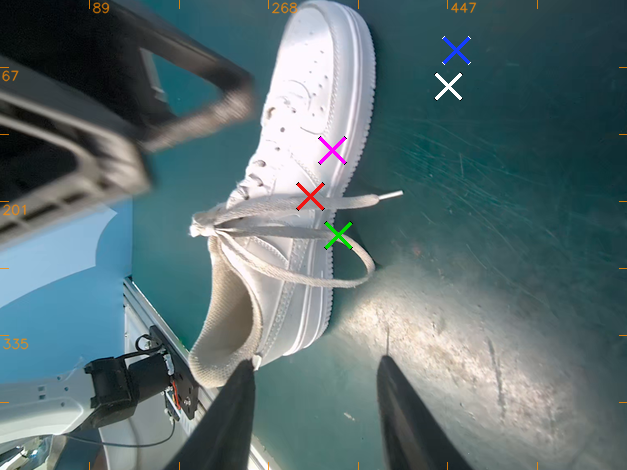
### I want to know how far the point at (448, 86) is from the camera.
About 18.0 centimetres

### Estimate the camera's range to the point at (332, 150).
About 20.4 centimetres

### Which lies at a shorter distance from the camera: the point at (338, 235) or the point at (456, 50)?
The point at (456, 50)

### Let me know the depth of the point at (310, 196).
About 20.3 centimetres

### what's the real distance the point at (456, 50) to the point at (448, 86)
About 2.1 centimetres

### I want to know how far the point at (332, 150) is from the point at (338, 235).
About 6.8 centimetres

